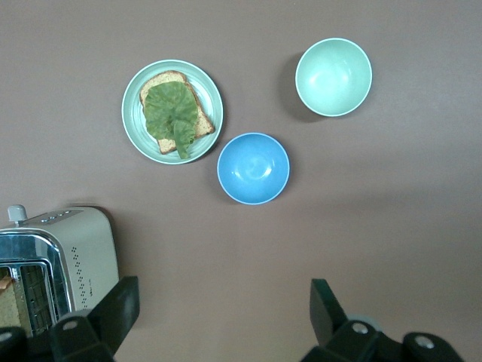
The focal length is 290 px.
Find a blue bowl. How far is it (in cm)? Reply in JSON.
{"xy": [253, 162], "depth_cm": 59.3}
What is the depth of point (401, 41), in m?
0.553
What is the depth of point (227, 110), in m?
0.587
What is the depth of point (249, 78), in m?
0.576
